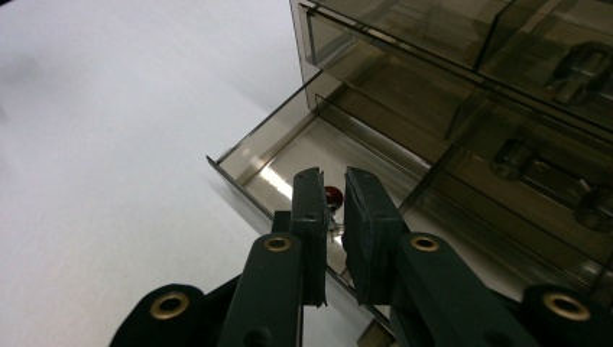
Depth-wise, the spot at pixel <125, 191> or the spot at pixel <607, 207>: which comes first?
=> spot at pixel <607, 207>
Depth-wise, the spot at pixel <425, 18> or the spot at pixel <388, 153>: which comes first?
=> spot at pixel <425, 18>
Depth-wise, the spot at pixel <266, 175> or the spot at pixel <292, 39>: which comes first?
=> spot at pixel <266, 175>
Looking at this photo, what's the depth of the spot at pixel <354, 97>? Give it in centimeters. Just the number.
=> 15.3
Distance between the spot at pixel <425, 18> and the spot at pixel <607, 207> please
Give it in centimeters. Just the number.
=> 7.3
